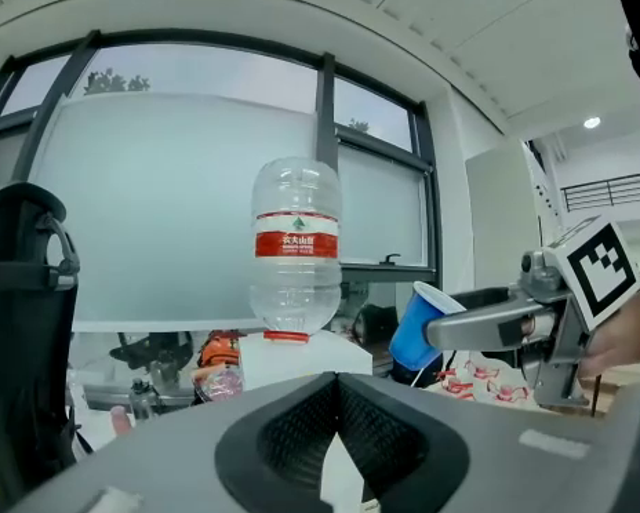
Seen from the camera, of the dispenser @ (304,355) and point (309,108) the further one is point (309,108).
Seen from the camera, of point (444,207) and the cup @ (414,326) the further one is point (444,207).
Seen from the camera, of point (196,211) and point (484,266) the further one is point (484,266).
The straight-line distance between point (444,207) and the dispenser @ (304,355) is 143 centimeters.
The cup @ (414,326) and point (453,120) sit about 178 centimeters from each other.
